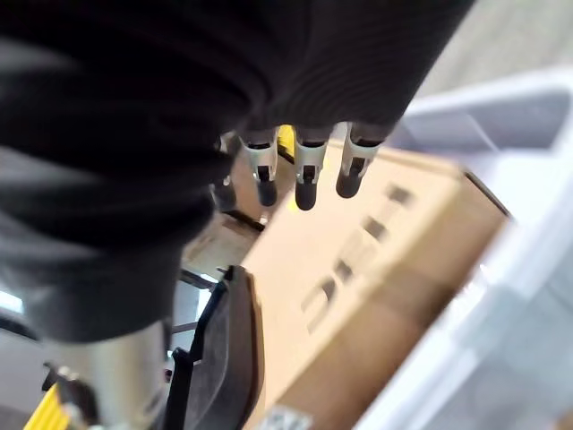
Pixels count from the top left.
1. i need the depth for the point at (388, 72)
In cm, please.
about 7.5 cm
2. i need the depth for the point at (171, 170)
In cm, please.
about 5.4 cm
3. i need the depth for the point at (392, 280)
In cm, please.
about 21.8 cm
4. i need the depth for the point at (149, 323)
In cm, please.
about 6.7 cm
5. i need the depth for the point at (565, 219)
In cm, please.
about 15.8 cm
